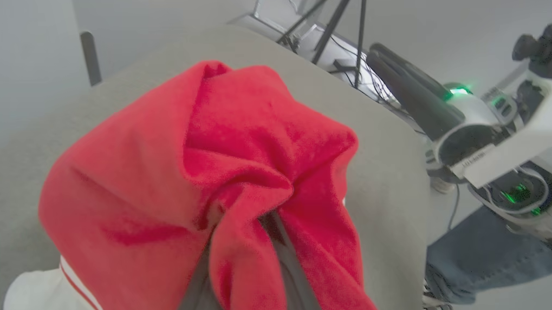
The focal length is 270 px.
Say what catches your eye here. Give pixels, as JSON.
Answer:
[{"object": "tripod", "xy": [339, 11]}, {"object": "garment", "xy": [149, 190]}]

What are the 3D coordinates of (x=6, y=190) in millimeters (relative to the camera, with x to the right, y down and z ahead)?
(-250, 33, 217)

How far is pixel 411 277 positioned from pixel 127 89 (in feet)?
1.44

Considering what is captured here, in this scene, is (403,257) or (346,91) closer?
(403,257)

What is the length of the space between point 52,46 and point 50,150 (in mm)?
214

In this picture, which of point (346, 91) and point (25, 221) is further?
point (346, 91)

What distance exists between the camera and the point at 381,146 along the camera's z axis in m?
0.47

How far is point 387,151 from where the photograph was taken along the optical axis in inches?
18.34

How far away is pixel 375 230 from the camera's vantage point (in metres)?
0.36

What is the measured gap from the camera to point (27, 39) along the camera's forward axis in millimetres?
325

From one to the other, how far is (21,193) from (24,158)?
1.68 inches

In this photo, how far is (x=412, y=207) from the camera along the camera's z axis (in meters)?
0.41

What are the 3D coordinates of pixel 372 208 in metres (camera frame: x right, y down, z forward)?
(0.131, 0.073, 0.376)

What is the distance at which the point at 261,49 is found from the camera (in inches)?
20.85

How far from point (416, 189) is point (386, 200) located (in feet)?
0.24

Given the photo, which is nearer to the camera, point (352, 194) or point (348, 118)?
point (352, 194)

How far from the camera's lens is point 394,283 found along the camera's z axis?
1.052 ft

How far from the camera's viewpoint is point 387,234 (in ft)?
1.18
